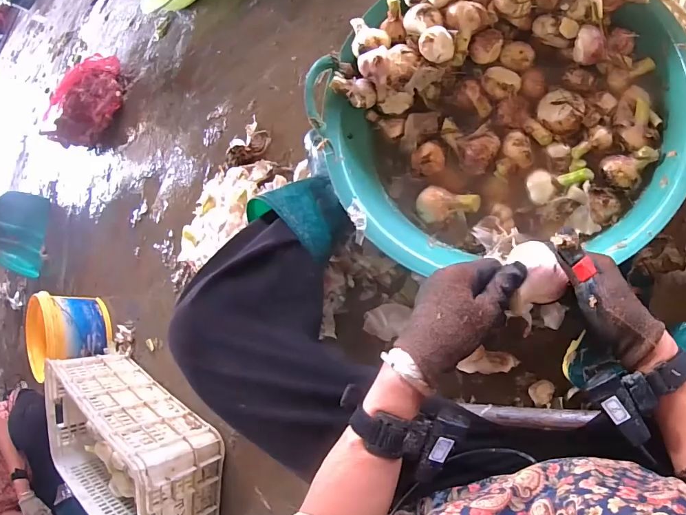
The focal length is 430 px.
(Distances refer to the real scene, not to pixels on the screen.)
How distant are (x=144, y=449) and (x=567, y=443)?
86.8cm

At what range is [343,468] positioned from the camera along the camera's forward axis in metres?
0.322

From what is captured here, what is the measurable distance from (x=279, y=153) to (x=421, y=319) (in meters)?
0.671

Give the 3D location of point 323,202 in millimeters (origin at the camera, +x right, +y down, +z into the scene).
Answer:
(-33, -86, 669)

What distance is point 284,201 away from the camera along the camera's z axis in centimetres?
59.9

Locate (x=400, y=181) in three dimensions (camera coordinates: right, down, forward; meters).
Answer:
(0.086, -0.117, 0.653)

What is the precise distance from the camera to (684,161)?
39.5cm

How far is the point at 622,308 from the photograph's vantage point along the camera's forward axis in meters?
0.276

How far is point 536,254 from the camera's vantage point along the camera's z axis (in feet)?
1.125

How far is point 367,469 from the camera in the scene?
12.49 inches

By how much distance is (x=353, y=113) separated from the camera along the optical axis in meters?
0.650

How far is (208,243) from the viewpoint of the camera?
0.787 meters

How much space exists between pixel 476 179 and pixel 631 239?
239mm

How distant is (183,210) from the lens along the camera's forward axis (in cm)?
107.3

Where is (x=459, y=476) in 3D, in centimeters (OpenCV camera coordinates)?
(10.4, 21.7, 36.9)
